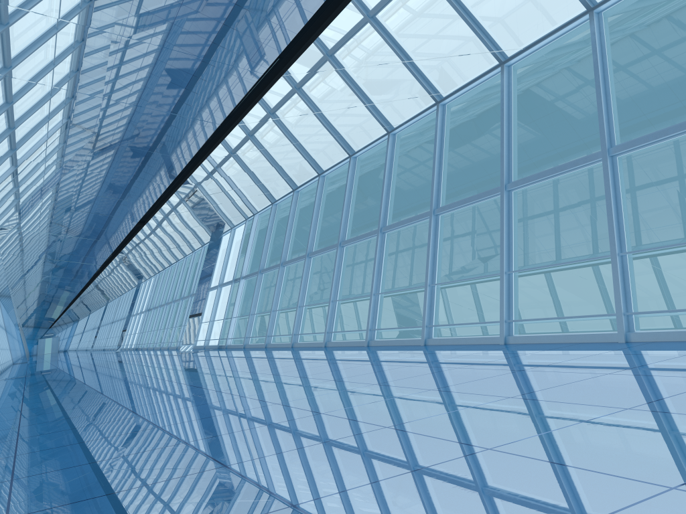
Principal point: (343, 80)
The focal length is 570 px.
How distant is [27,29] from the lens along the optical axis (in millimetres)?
6494

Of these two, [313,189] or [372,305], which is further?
[313,189]

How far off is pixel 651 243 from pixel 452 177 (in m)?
20.2

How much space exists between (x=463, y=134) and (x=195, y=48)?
44145 mm

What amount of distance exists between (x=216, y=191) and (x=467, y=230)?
110 feet

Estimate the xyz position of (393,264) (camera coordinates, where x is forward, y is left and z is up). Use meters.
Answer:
(38.08, -3.40, -12.38)

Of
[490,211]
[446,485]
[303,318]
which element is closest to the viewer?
[446,485]

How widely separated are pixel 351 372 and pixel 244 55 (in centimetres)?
402

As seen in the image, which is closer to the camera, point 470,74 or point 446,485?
point 446,485

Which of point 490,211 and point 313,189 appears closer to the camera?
point 313,189

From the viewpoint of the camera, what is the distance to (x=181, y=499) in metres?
2.53

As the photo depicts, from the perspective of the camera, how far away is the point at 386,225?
12369 mm

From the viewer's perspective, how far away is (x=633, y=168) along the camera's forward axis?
2079 inches

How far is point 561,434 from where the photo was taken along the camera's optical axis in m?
2.81

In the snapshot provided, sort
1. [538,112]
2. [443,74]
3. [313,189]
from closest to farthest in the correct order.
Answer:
1. [443,74]
2. [313,189]
3. [538,112]

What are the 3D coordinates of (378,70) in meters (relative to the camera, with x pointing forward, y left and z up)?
(8.33, -0.52, 0.14)

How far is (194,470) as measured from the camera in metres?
3.01

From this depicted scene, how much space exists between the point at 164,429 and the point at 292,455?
1905mm

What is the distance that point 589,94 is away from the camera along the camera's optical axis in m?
54.9

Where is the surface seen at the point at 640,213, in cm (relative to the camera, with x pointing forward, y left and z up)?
(5120, -2682, -1199)

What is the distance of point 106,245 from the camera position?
1894cm

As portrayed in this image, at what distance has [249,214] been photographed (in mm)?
20899

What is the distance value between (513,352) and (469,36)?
13.4 feet
